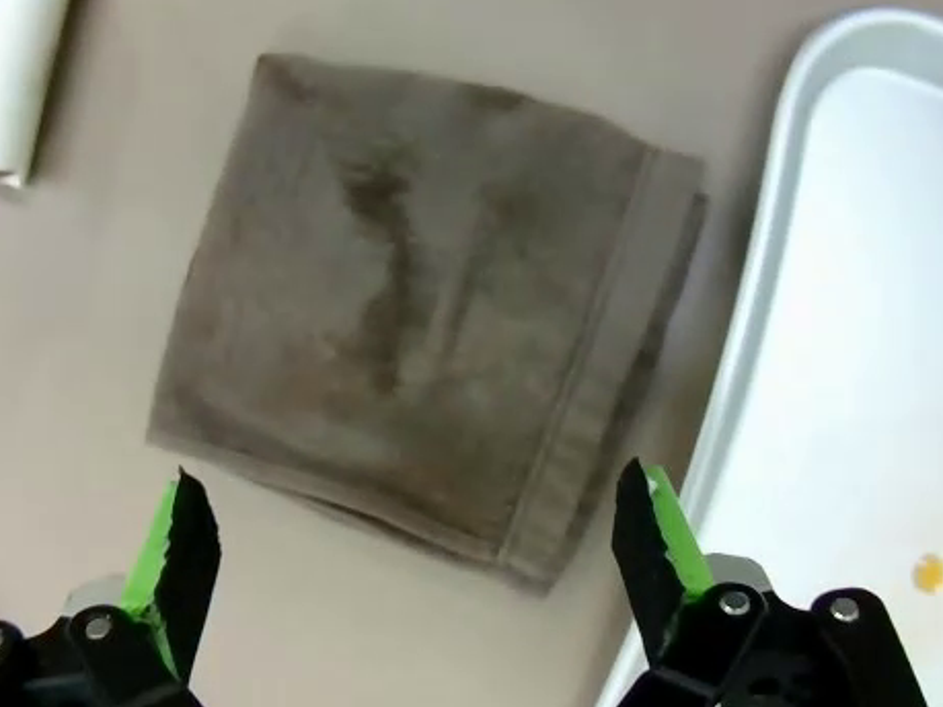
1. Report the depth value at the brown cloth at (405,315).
260 mm
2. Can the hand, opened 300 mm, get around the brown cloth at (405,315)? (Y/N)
Y
